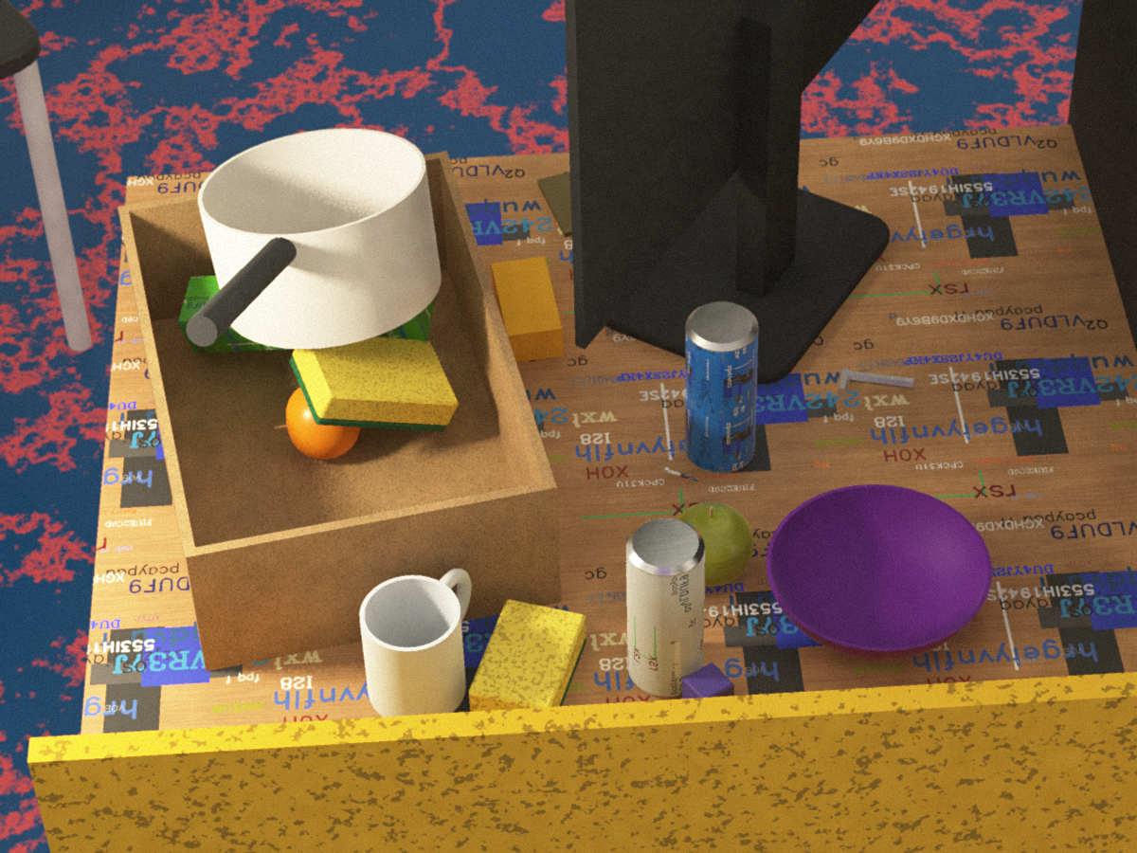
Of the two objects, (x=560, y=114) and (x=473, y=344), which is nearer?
(x=473, y=344)

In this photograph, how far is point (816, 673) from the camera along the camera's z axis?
200.6 cm

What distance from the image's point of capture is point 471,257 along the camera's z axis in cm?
214.9

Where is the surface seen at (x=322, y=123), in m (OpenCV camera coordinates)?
(-0.325, -0.400, 3.753)

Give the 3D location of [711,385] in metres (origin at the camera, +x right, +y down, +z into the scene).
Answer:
(0.104, -0.030, 2.080)

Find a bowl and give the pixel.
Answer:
(878,571)

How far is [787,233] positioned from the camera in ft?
7.437

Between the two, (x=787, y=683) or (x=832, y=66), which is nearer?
(x=787, y=683)

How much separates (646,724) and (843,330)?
0.528 m

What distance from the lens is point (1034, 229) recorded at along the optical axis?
2336 millimetres

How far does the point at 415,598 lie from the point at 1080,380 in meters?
0.573

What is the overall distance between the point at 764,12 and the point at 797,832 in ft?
1.978

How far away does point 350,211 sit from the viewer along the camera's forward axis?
2.201 metres

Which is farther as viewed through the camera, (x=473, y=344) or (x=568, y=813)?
(x=473, y=344)

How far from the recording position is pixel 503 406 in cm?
212.2

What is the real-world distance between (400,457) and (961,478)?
42.4 cm

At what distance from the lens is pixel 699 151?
2114 mm

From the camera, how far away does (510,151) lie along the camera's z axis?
370.2cm

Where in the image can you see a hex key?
(871, 379)
